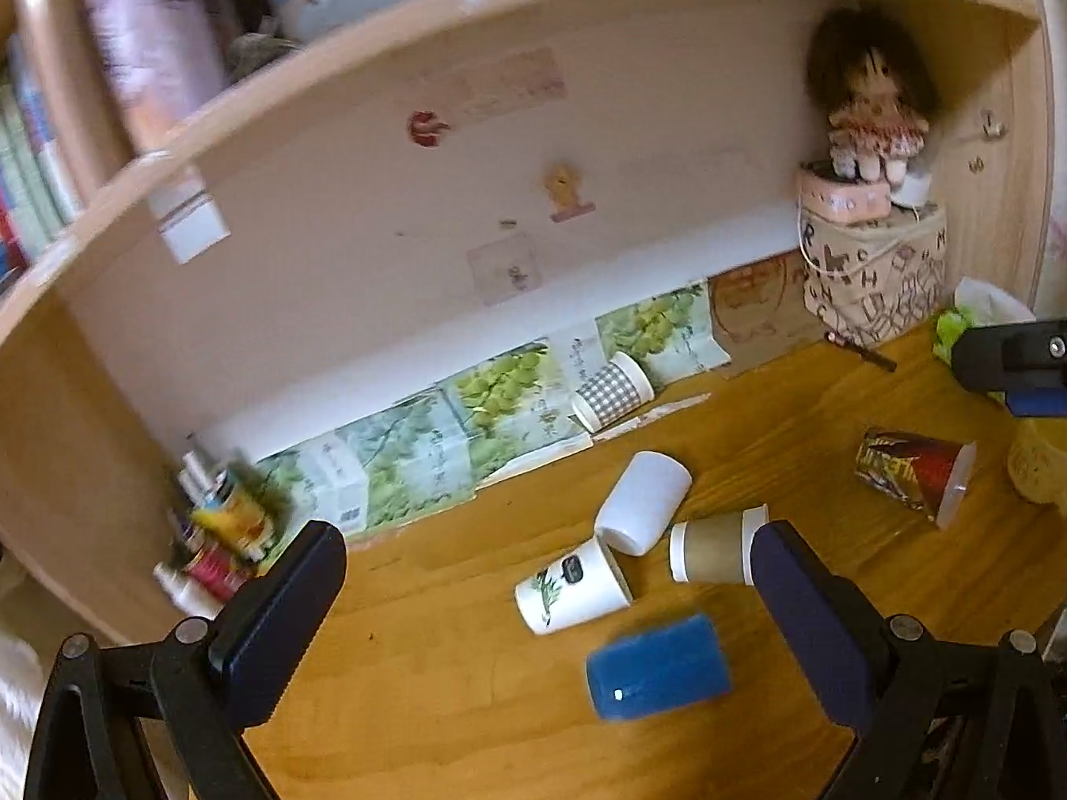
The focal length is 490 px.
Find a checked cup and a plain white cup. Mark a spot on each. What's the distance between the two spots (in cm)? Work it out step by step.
Checked cup: at (612, 391), depth ≈ 55.5 cm
Plain white cup: at (643, 502), depth ≈ 42.5 cm
Gap across the image ≈ 9.9 cm
Depth gap = 55.5 − 42.5 = 13.0 cm
Straight-line distance = √(gap across the image² + depth gap²) = √(9.9² + 13.0²) = 16.3 cm
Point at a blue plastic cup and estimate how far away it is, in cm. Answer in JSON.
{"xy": [658, 668], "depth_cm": 29.4}
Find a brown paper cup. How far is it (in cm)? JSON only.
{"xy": [717, 549], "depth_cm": 35.6}
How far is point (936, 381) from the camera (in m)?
0.450
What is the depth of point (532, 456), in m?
0.585
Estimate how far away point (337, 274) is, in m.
0.490
